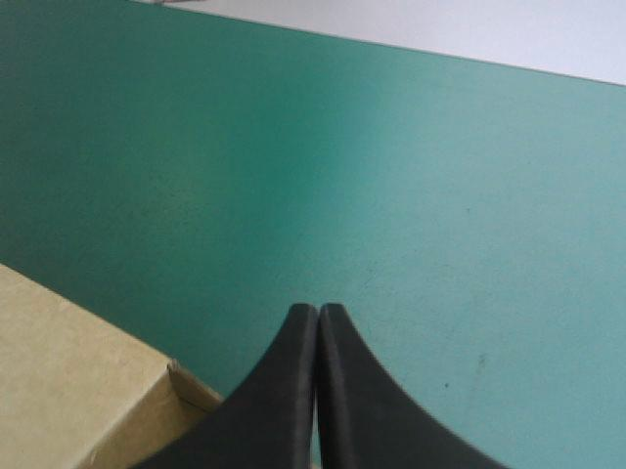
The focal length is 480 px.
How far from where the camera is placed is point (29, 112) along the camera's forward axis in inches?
24.05

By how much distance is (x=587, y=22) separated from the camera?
0.575 meters

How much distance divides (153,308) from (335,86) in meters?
0.334

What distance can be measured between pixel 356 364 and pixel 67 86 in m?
0.662

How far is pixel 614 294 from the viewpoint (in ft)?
1.406

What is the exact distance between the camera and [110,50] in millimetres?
665

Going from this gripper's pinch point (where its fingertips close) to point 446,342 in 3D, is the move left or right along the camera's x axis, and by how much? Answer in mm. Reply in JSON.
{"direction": "right", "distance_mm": 114}

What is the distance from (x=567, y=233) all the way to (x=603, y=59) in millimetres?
255

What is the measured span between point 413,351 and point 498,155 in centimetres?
23.8

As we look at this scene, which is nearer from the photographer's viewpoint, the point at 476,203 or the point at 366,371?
the point at 366,371

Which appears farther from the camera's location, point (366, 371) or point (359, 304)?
point (359, 304)

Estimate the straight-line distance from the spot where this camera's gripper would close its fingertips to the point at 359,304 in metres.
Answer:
0.325

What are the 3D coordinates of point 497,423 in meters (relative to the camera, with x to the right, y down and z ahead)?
(0.144, 0.165, 0.379)

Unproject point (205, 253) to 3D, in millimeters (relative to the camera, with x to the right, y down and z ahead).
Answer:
(-106, 42, 483)

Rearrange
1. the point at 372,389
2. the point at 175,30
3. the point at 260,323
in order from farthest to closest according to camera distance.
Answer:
the point at 175,30, the point at 260,323, the point at 372,389

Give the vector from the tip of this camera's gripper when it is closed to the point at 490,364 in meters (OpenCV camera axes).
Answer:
(0.147, 0.095, 0.281)

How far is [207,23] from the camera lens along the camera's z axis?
68.0cm

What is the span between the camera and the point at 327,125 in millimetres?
563

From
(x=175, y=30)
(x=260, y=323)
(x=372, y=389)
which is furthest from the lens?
(x=175, y=30)

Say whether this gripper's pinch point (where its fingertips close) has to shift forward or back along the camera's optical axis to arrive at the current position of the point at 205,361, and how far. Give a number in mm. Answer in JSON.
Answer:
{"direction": "forward", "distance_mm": 302}

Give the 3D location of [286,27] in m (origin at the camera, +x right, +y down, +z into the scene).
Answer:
(-0.035, -0.252, 0.663)

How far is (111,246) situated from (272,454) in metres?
0.478

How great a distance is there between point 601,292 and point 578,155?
0.512 feet

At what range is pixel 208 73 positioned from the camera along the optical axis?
24.62 inches

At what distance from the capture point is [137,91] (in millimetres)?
618

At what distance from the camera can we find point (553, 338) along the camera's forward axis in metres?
0.412

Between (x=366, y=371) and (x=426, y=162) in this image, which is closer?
(x=366, y=371)
